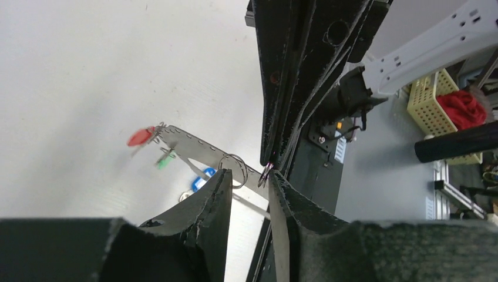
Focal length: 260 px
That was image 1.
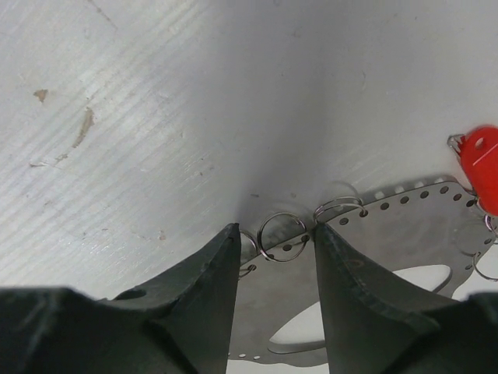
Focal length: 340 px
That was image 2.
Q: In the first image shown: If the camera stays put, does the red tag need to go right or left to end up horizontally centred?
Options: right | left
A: right
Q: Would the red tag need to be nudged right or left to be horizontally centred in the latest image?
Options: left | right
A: left
